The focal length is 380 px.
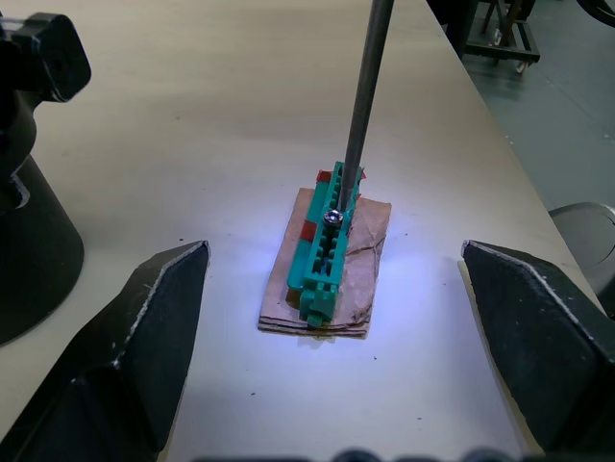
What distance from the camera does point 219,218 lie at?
12.2 centimetres

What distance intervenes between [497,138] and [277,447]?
0.14 m

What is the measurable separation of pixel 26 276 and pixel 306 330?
0.216 ft

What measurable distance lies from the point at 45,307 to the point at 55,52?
6.0 cm

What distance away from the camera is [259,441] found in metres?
0.08

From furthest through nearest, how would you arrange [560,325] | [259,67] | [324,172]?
[259,67]
[324,172]
[560,325]

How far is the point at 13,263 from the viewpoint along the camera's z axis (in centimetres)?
8.1

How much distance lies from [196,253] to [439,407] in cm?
6.9

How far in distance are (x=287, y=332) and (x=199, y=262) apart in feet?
0.10

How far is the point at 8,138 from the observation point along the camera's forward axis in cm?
6.7

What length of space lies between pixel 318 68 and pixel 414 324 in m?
0.14

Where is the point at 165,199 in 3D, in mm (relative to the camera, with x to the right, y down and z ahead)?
(-48, -10, 126)

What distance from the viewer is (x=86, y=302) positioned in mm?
100

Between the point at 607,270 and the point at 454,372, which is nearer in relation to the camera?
the point at 454,372

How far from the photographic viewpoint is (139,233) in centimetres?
11.6

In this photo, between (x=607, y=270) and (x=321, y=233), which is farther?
(x=607, y=270)

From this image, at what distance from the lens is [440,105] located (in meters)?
0.17

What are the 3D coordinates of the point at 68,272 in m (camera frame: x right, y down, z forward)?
(-0.062, 0.011, 0.096)

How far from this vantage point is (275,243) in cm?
11.3

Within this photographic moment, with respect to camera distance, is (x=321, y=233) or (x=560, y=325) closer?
(x=560, y=325)

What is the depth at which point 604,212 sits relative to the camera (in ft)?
0.84

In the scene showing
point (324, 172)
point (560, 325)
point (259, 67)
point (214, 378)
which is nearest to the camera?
point (560, 325)

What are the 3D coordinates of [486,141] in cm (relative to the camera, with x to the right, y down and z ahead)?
(7.3, -3.5, 15.3)
